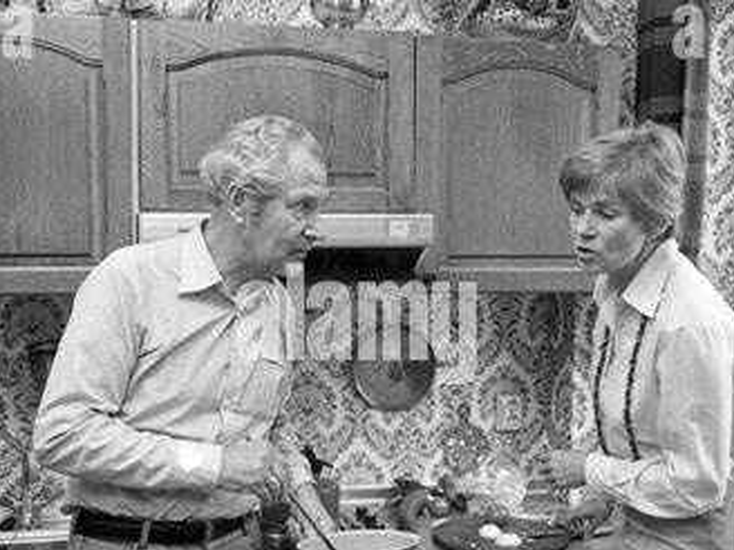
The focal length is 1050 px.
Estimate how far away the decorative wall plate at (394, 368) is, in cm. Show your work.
Edge pixels: (394, 325), (394, 411)
Actual size ≈ 24.1 cm
Apparent size = 411 − 325 = 86 px
Depth = focal length × actual size / apparent size = 1050 × 24.1 / 86 = 294.2 cm
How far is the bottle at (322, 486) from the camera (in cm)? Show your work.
Edge pixels: (308, 445), (338, 521)
Actual size ≈ 20.0 cm
Apparent size = √((338 − 308)² + (521 − 445)²) = 82 px
Depth = focal length × actual size / apparent size = 1050 × 20.0 / 82 = 256.1 cm
